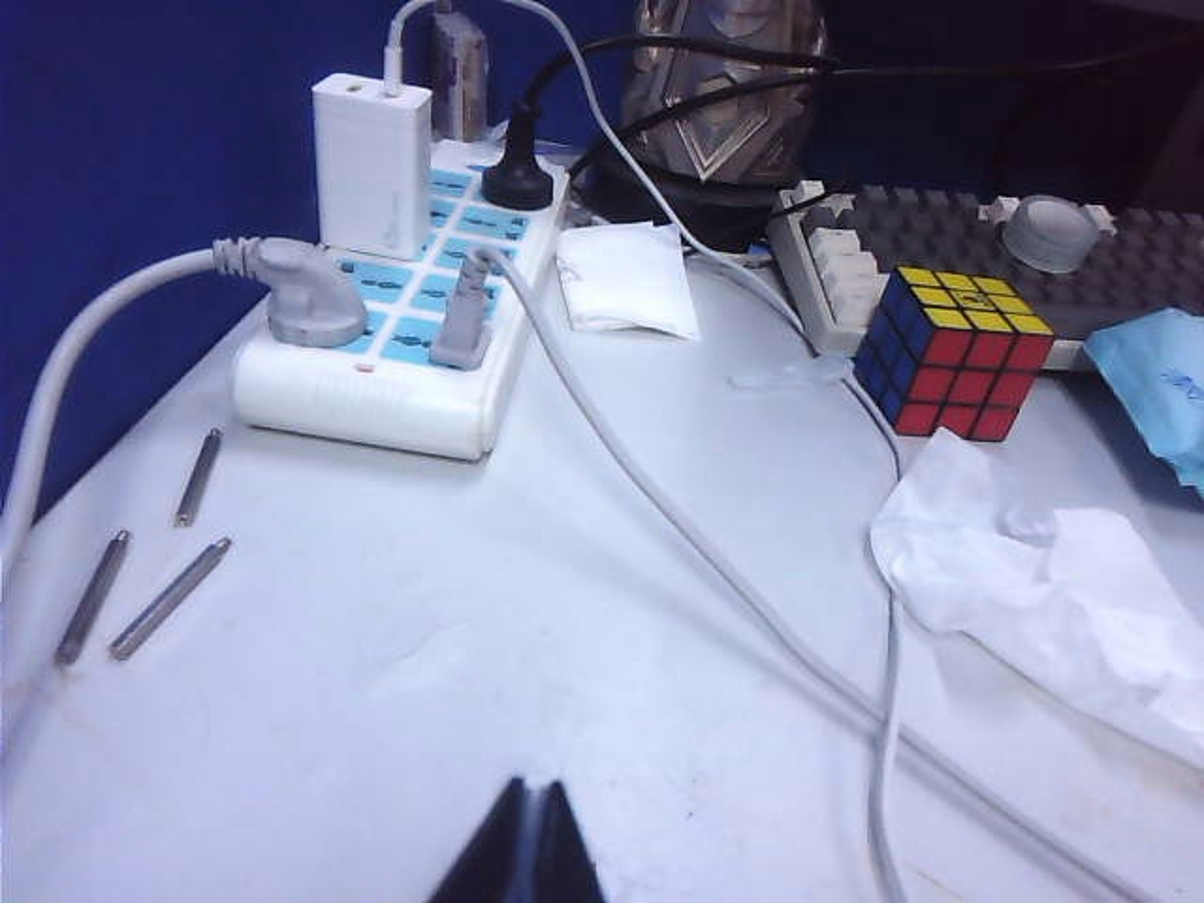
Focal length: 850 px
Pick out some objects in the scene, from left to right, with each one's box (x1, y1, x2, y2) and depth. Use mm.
white cable: [0, 248, 216, 587]; 254 mm
metal rod: [55, 531, 130, 666]; 248 mm
metal rod: [109, 538, 231, 660]; 265 mm
metal rod: [175, 427, 222, 527]; 300 mm
gray power plug: [214, 237, 367, 348]; 324 mm
white power strip: [233, 141, 568, 461]; 324 mm
white power adapter: [312, 73, 431, 260]; 365 mm
gray power plug: [429, 254, 491, 371]; 329 mm
black power plug: [482, 103, 553, 211]; 463 mm
crumpled white tissue: [557, 222, 700, 339]; 482 mm
silver robot figure: [623, 0, 828, 186]; 511 mm
computer keyboard: [769, 186, 1204, 371]; 471 mm
rubik's cube: [854, 267, 1054, 440]; 378 mm
crumpled white tissue: [871, 429, 1204, 768]; 325 mm
blue plastic packet: [1084, 309, 1204, 497]; 412 mm

